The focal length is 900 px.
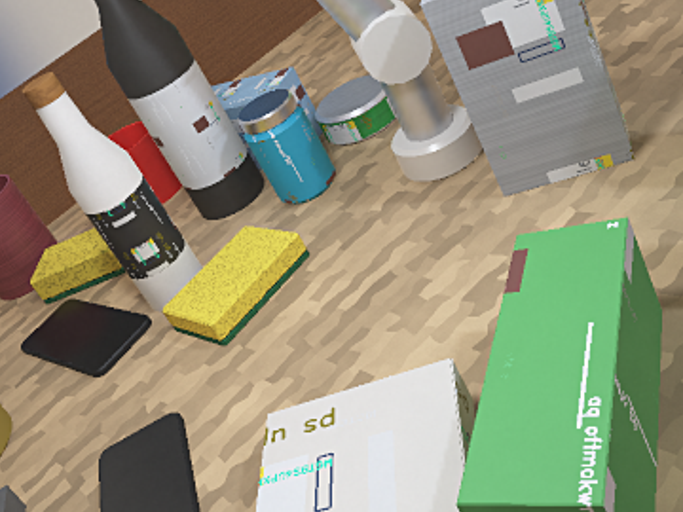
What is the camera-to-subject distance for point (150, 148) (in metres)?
0.972

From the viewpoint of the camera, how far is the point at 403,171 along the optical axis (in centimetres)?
79.9

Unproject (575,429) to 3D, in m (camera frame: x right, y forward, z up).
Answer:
(0.104, 0.415, -0.077)

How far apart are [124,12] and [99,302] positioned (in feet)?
0.931

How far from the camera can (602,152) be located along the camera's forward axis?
0.680 m

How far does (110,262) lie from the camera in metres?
0.892

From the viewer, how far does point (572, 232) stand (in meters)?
0.523

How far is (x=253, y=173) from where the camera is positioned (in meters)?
0.902

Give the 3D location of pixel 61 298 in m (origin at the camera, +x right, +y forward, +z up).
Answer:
(-0.291, 0.916, -0.045)

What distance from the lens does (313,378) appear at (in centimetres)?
64.2

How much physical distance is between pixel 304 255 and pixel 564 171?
0.732ft

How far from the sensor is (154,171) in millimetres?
979

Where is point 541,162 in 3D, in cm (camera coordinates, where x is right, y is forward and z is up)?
(15.1, 69.1, 7.2)

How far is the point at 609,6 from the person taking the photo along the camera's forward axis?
894 millimetres

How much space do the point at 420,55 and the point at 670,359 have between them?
0.316 metres
